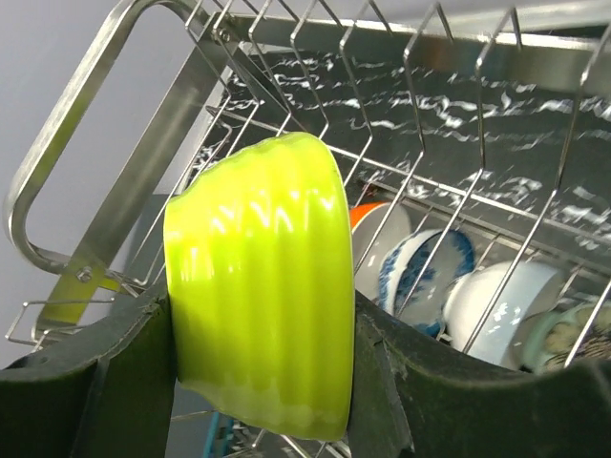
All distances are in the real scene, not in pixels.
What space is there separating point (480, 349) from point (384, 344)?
292 millimetres

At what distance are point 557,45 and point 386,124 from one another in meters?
0.47

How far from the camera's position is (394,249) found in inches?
16.51

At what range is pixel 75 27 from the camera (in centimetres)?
59.9

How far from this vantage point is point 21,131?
0.56 meters

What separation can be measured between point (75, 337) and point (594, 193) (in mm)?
536

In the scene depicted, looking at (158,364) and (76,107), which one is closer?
(158,364)

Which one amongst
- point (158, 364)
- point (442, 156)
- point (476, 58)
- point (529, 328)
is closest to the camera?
point (158, 364)

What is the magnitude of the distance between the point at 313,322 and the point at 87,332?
55 millimetres

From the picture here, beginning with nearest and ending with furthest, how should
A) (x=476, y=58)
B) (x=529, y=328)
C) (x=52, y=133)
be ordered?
(x=476, y=58) < (x=52, y=133) < (x=529, y=328)

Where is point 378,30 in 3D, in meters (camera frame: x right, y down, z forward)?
(0.035, -0.096, 0.204)

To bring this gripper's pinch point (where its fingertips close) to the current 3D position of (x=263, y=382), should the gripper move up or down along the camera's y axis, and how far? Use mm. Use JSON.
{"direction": "down", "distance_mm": 23}

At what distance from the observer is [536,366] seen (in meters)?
0.34

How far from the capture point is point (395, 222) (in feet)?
1.53

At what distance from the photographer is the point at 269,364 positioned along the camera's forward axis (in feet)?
0.36

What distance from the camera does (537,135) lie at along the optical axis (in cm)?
52.3

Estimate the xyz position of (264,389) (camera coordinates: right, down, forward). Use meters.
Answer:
(-0.011, 0.045, 0.114)

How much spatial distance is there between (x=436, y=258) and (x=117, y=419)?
1.401 ft

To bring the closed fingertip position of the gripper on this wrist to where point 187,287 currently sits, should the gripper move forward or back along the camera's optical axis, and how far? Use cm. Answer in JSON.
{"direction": "back", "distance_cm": 3.5}

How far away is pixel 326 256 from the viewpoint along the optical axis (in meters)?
0.11

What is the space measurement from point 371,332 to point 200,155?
751 millimetres

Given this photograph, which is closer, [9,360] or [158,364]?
[158,364]

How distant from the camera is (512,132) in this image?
539mm

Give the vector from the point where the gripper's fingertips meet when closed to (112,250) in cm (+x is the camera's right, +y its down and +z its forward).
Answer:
(-11.7, -0.4, 12.7)

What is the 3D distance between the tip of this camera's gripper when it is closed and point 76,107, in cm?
16.6

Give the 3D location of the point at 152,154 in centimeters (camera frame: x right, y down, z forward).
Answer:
(-10.5, -5.1, 27.4)

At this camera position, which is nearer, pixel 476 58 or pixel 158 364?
pixel 158 364
